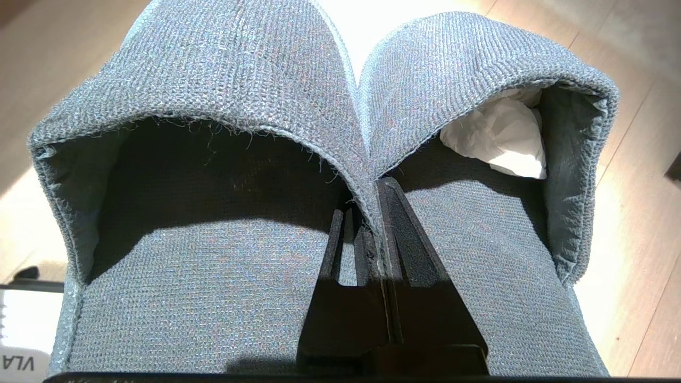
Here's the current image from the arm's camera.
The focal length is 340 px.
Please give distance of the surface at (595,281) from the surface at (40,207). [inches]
41.6 inches
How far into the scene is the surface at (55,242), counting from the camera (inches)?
24.0 inches
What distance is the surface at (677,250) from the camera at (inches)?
26.9 inches
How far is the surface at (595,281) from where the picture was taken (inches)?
25.6 inches
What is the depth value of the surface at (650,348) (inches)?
24.8 inches
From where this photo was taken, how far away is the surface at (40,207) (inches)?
24.5 inches
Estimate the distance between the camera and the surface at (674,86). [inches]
30.4 inches
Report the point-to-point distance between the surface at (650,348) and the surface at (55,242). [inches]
44.0 inches
